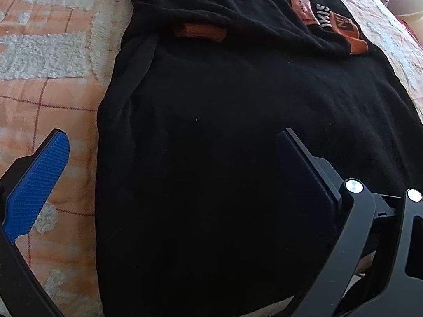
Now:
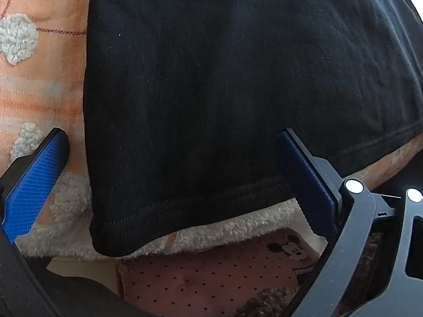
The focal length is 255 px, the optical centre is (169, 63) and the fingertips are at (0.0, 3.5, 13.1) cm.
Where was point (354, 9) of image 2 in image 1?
[333, 152]
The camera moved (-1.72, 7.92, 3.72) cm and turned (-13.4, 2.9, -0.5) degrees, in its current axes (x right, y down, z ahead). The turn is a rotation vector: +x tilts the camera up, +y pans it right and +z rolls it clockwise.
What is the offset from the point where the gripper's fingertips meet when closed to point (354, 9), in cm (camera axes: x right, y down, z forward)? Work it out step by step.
Same point in image 1: (333, 152)
Lens distortion: too large to triangulate
Depth by eye ≈ 16.7 cm
Right of the camera ≈ 15.3 cm
Down from the camera ≈ -4.4 cm
Offset = (right, down, depth) - fingertips = (15.3, -4.4, 16.7) - (0.0, 3.5, 13.1) = (15.3, -7.9, 3.6) cm
Would closing now pinch that exact spot? no
